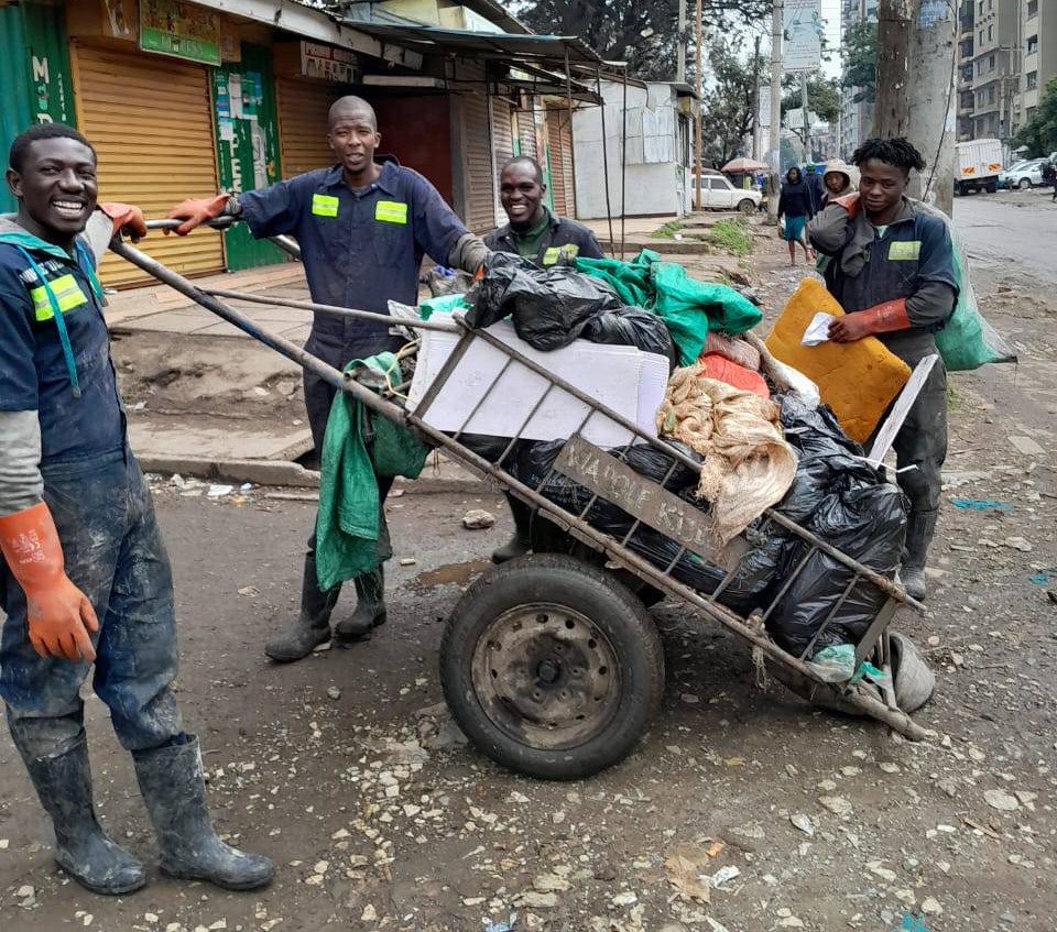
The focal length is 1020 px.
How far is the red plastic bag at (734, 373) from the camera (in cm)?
332.2
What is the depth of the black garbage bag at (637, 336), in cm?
299.2
